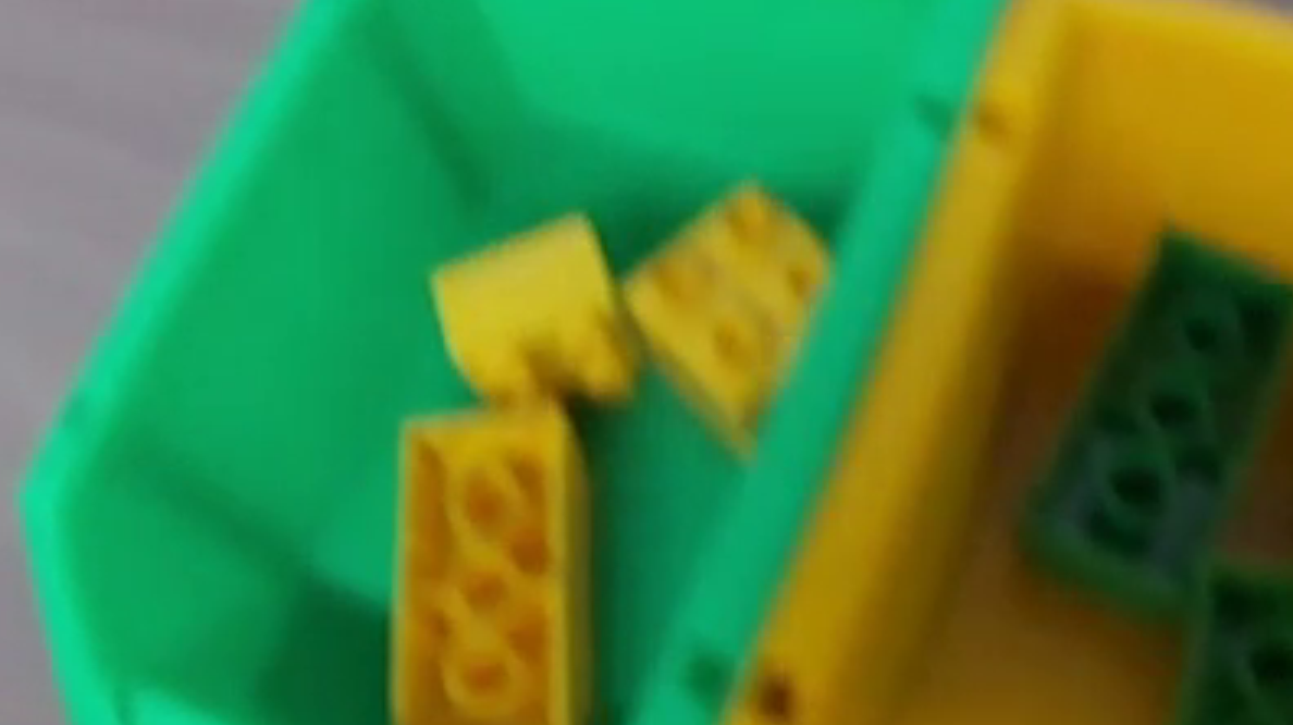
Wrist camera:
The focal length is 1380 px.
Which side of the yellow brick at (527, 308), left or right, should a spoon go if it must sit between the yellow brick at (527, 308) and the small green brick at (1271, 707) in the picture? right
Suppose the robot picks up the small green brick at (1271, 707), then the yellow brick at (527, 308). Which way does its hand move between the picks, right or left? left
